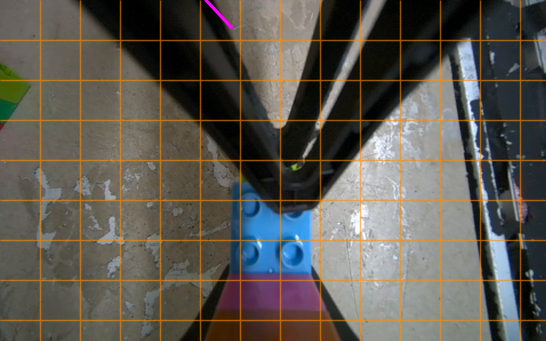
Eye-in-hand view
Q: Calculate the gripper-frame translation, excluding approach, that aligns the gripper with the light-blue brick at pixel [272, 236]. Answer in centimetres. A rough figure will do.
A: 0 right; 3 up
